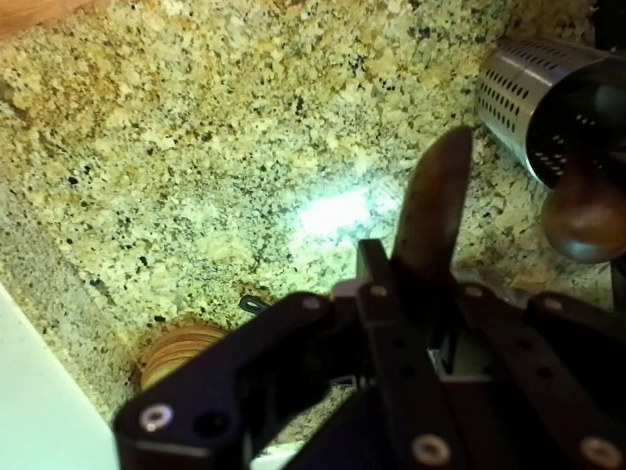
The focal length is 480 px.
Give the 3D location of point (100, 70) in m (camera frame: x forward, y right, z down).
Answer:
(0.577, -0.257, -0.198)

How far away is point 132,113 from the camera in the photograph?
1.967ft

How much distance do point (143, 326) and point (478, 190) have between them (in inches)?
21.28

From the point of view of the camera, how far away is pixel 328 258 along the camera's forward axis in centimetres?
68.0

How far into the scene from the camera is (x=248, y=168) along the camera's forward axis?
0.625 m

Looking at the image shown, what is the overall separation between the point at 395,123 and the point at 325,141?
8.9 cm

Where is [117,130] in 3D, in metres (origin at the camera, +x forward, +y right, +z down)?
(0.610, -0.249, -0.133)

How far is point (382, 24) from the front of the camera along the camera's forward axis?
21.14 inches

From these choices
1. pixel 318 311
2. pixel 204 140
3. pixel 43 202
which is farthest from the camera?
pixel 43 202

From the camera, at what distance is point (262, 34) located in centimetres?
54.9

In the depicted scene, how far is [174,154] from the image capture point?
62.1 cm

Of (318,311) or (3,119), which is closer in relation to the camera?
(318,311)

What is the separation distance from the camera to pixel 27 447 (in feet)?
1.995

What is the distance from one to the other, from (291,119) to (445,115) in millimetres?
186

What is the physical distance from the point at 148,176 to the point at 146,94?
0.108m

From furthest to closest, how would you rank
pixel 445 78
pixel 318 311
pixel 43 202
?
pixel 43 202 > pixel 445 78 > pixel 318 311

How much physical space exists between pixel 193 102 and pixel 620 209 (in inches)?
18.32

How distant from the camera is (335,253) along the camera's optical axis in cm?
67.6

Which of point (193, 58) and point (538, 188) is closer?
point (193, 58)

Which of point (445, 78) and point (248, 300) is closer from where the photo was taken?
point (445, 78)

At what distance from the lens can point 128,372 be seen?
77.0 cm

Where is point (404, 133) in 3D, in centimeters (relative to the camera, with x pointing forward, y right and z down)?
(59.3, 11.3, -12.6)

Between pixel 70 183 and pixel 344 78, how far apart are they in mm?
393
